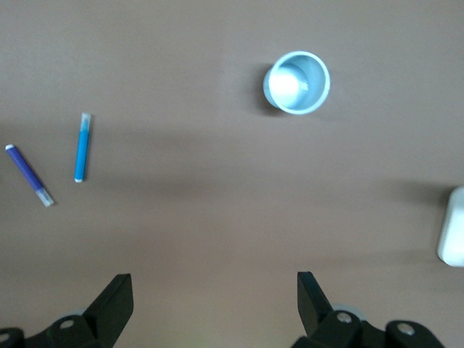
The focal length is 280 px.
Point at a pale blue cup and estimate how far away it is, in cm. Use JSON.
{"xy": [297, 81], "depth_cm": 50.1}
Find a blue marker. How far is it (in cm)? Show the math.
Position in the image: (81, 159)
Opposite edges: (78, 182), (86, 114)
Span in the image = sqrt((86 - 78)^2 + (182 - 114)^2) = 68 px
Real span ≈ 13.0 cm
Depth = focal length * real span / span in the image = 280 * 13.0 / 68 = 53.5 cm
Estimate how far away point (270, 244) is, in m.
0.577
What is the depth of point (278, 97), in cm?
50.6
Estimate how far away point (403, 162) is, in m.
0.538
